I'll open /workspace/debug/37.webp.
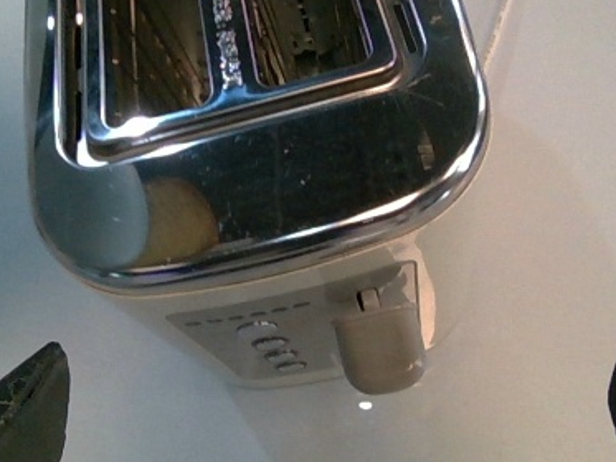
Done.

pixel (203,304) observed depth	210 millimetres.
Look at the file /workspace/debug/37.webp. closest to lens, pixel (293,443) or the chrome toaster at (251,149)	The chrome toaster at (251,149).
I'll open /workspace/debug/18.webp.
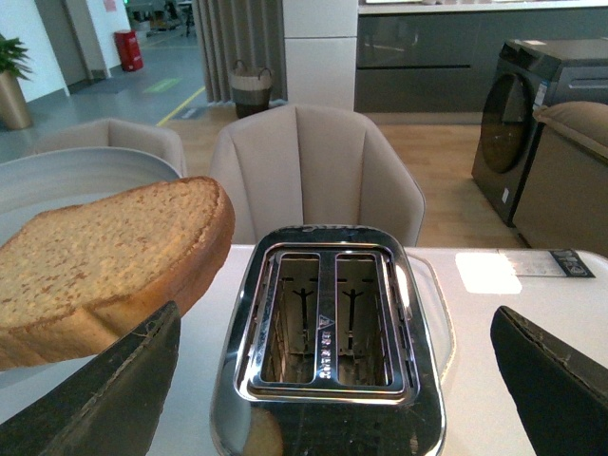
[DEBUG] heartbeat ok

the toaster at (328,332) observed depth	283 millimetres.
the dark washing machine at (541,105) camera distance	1718 millimetres.
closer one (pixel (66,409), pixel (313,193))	Pixel (66,409).
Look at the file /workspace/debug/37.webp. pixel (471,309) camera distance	360 millimetres.
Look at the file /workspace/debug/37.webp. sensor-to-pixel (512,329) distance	352 millimetres.
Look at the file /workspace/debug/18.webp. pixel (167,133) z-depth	831 millimetres.
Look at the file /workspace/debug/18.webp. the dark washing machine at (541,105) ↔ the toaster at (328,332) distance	1907 millimetres.
